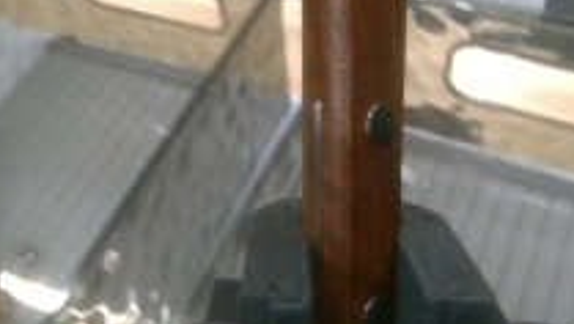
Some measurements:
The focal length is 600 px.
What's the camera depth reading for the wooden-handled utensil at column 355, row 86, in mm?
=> around 81 mm
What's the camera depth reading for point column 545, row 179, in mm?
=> around 266 mm
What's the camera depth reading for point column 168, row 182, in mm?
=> around 206 mm
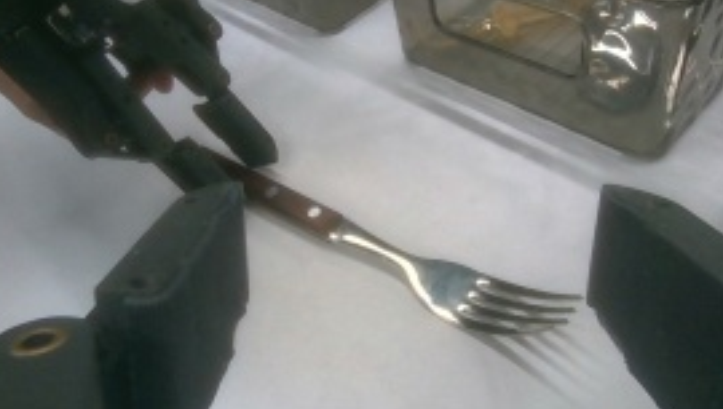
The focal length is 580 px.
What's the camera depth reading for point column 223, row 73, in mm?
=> around 263 mm
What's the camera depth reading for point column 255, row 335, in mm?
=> around 230 mm
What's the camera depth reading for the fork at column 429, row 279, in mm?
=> around 228 mm
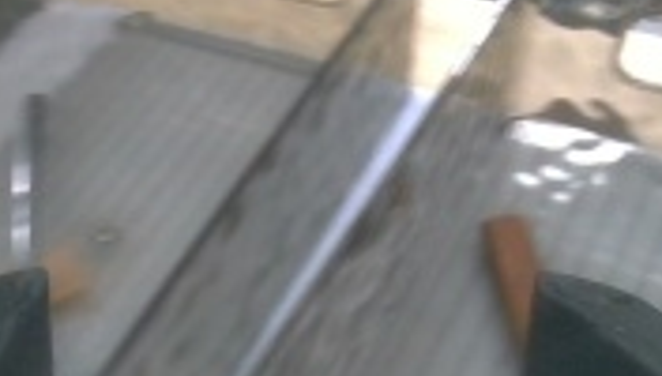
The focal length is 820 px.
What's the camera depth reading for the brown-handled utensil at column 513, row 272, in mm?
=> around 281 mm
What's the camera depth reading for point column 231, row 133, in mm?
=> around 350 mm
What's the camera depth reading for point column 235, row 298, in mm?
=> around 248 mm
